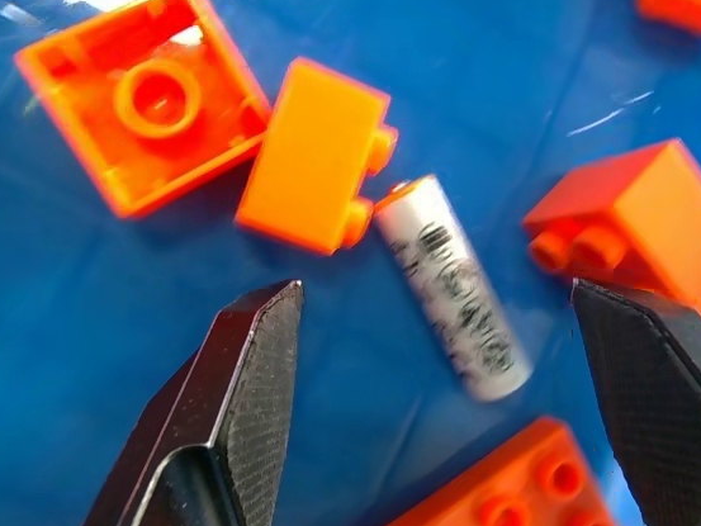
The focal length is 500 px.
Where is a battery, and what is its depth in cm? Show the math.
Location: (453, 289)
Edges: (398, 187), (509, 394)
Apparent size = sqrt((509 - 398)^2 + (394 - 187)^2) = 235 px
Real size: about 5.2 cm
Distance = focal length * real size / apparent size = 500 * 5.2 / 235 = 11.1 cm
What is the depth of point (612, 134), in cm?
12.8
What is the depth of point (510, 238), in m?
0.120
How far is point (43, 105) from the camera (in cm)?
9.7
